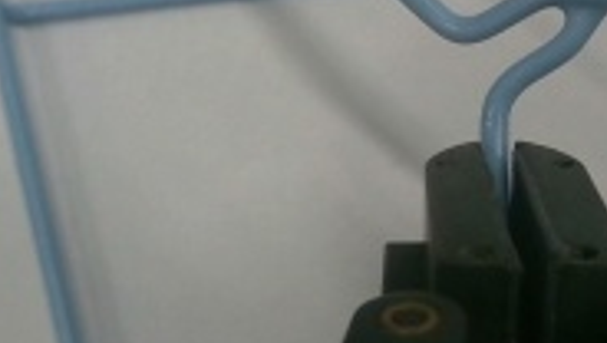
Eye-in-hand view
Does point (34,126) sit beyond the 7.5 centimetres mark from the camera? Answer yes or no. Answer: yes
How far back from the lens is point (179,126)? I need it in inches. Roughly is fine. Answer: Depth: 7 inches.
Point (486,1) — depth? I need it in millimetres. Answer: Roughly 161 millimetres.
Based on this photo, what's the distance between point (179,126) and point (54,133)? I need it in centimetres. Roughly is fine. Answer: Estimated: 3 centimetres.
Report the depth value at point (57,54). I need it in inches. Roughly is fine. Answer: The camera is 7 inches from point (57,54).
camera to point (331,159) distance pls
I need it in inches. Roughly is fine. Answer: Its depth is about 6 inches.
